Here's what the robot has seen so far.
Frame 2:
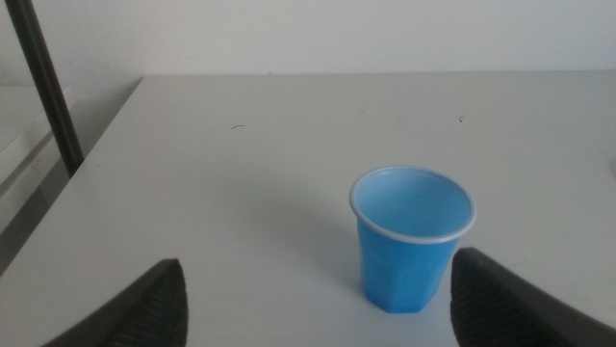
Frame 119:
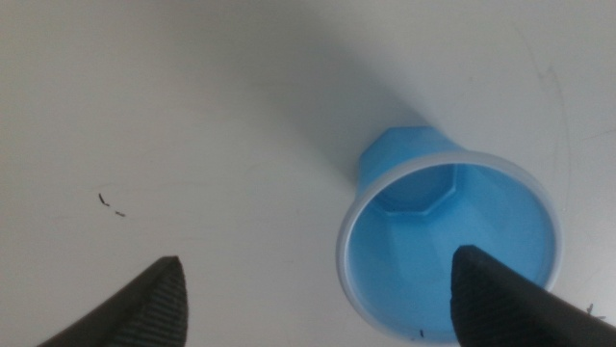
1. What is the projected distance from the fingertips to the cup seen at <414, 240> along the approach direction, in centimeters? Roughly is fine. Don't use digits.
Seven centimetres
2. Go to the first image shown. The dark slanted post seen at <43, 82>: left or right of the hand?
Left
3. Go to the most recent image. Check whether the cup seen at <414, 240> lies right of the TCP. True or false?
True
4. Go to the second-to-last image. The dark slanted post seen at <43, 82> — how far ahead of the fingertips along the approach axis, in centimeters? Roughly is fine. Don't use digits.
Thirty-one centimetres
